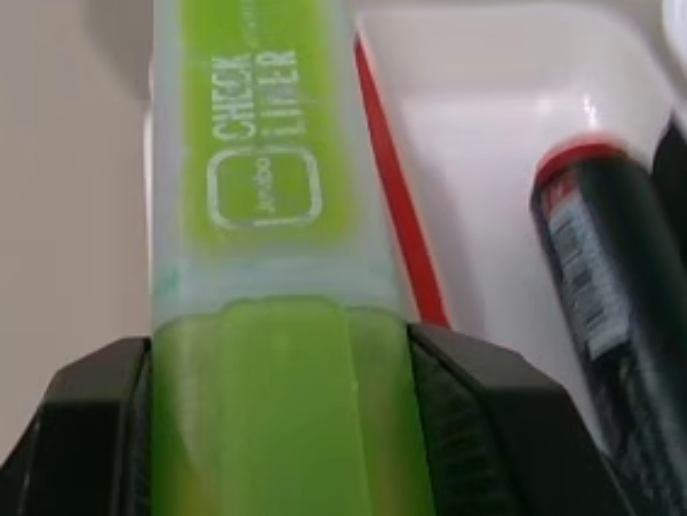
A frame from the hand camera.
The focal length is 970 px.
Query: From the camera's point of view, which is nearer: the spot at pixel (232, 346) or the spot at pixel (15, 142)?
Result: spot at pixel (232, 346)
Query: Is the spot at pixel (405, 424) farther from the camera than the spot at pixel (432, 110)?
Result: no
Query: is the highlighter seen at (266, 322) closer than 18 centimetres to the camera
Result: yes
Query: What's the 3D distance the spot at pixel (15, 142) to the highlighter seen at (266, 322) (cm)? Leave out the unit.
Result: 11.3
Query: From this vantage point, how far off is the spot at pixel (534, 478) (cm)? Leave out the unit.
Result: 7.0
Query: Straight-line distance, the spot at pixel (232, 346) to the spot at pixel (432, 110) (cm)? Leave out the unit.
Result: 11.8
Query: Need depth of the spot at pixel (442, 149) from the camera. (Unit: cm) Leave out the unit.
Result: 19.0
